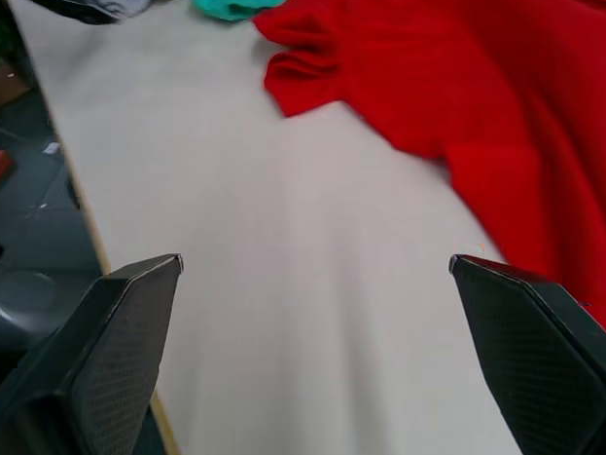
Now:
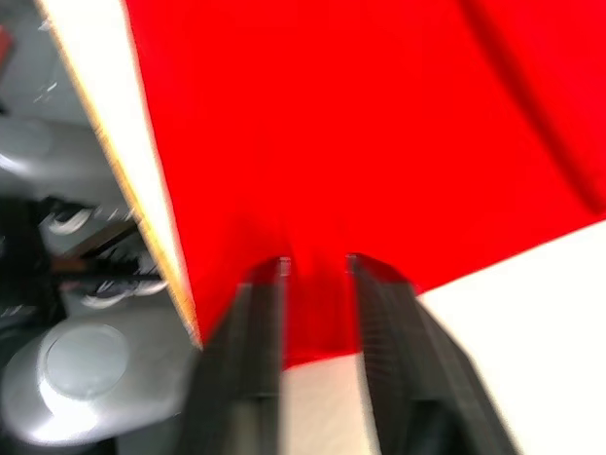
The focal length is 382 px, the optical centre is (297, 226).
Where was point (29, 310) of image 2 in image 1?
out of view
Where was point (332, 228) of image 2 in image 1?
out of view
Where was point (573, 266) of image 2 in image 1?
out of view
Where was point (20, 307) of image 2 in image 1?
out of view
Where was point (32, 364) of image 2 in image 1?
out of view
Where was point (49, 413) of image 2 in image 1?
out of view
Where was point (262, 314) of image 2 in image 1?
on the gripper
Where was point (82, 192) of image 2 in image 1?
hidden
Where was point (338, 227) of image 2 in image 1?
out of view
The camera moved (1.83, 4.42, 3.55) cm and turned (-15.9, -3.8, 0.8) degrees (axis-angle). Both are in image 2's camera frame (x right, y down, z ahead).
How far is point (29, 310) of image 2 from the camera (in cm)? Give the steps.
Match in image 1: out of view, so can't triangulate
Estimated depth ≈ 28.7 cm
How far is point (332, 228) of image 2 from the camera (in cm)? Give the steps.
Match in image 1: out of view, so can't triangulate
Estimated depth ≈ 12.7 cm
